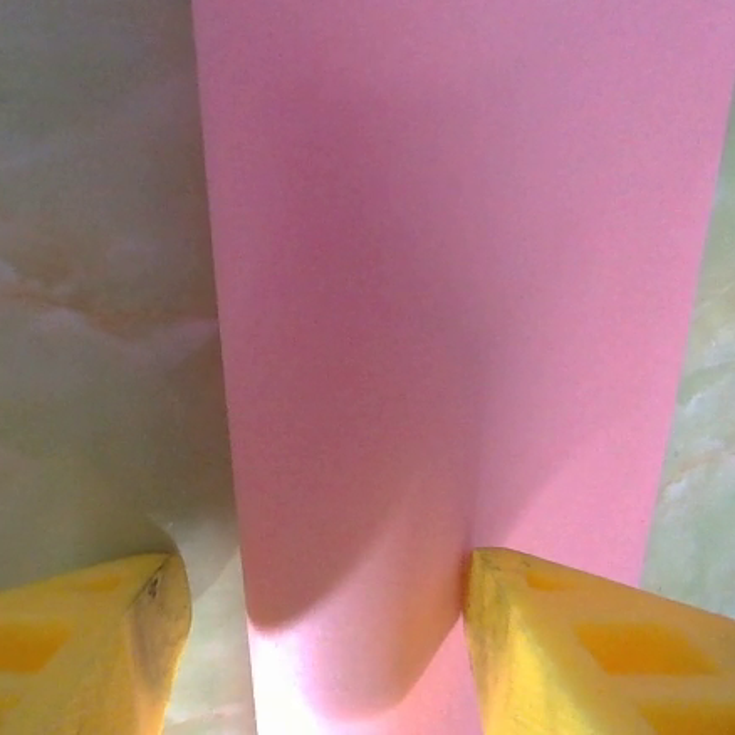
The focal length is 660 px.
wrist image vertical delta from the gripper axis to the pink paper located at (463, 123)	0.055 meters up
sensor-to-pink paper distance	0.083 meters
